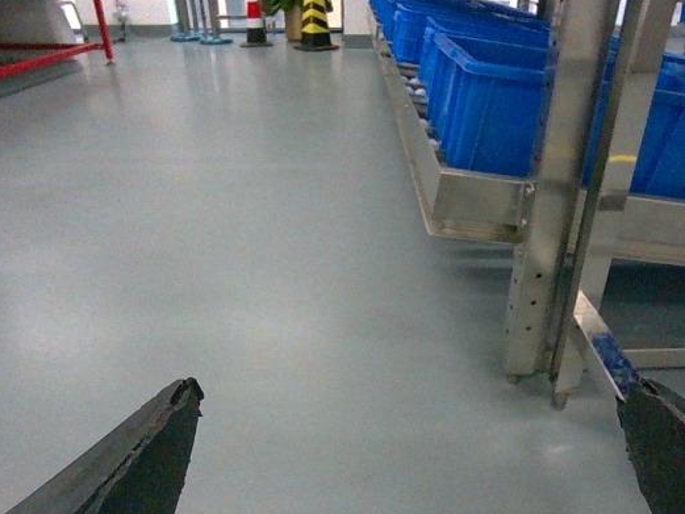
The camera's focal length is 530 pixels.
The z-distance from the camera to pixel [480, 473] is 30 in.
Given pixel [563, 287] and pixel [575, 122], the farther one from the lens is pixel [563, 287].
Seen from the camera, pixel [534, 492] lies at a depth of 28 in.
